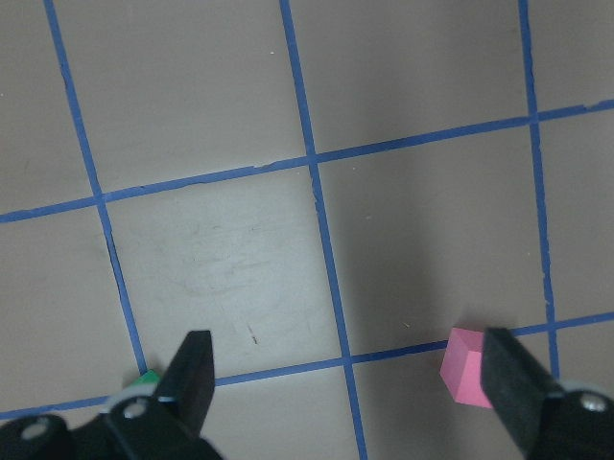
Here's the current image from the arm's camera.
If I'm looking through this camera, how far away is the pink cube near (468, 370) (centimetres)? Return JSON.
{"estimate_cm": 45.5}
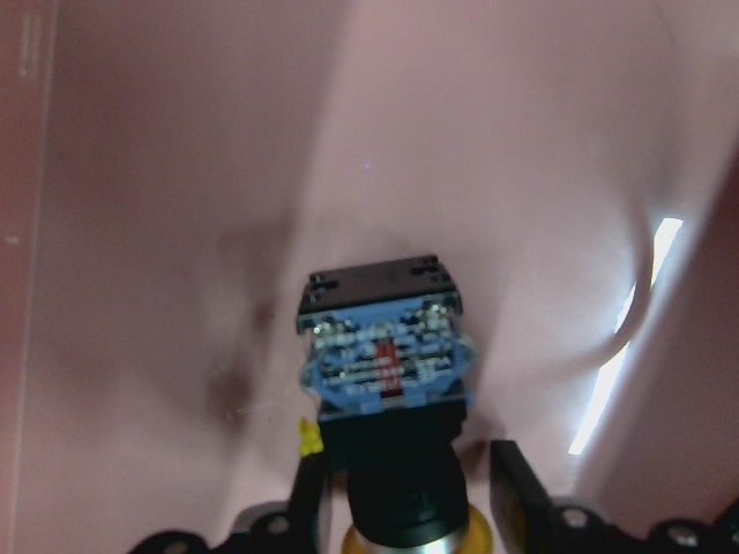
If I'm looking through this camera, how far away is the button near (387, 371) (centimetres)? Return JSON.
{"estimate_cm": 10.9}
